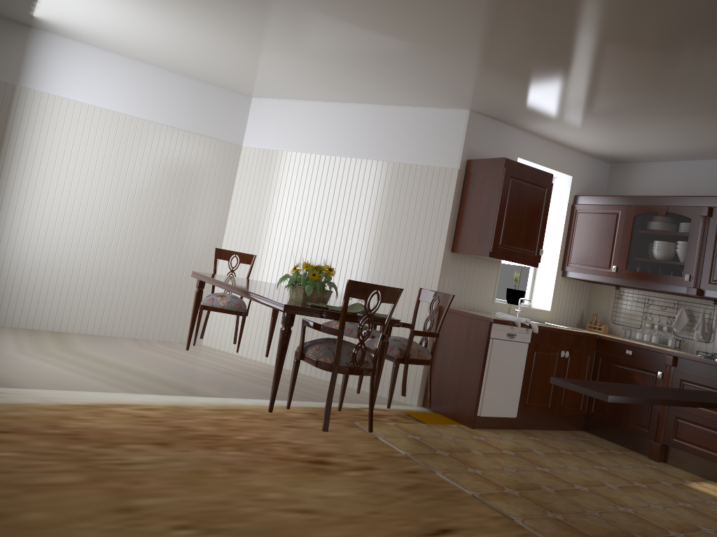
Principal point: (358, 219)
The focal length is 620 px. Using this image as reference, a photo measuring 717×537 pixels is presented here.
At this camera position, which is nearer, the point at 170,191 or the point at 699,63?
the point at 699,63

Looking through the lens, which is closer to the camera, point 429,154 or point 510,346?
point 510,346

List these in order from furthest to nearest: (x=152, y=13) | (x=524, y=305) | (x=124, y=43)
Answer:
1. (x=524, y=305)
2. (x=124, y=43)
3. (x=152, y=13)

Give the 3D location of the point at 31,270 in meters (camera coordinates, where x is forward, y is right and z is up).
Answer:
(5.12, -2.71, -0.43)

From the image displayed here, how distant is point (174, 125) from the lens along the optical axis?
18.7 ft

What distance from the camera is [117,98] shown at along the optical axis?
5440 mm

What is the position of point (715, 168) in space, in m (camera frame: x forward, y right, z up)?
(5.21, 3.01, 0.42)

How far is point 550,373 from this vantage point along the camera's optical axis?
4887 millimetres

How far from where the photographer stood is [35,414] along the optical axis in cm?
307

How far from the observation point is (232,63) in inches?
199

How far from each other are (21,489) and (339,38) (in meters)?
3.02

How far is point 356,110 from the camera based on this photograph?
5575mm

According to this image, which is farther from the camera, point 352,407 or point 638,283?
point 638,283

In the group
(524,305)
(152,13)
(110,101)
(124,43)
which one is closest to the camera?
(152,13)

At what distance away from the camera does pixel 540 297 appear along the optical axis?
5.84 metres

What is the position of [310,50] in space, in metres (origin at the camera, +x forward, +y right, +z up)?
(4.38, -0.34, 1.19)

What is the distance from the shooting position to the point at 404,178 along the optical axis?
527 cm

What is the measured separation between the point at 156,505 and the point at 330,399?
961 millimetres

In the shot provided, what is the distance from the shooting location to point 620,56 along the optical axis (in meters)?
3.49

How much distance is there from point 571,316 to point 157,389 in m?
3.82

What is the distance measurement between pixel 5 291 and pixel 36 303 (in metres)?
0.25

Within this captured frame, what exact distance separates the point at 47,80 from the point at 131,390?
2.83 m

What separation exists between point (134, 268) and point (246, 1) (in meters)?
2.88
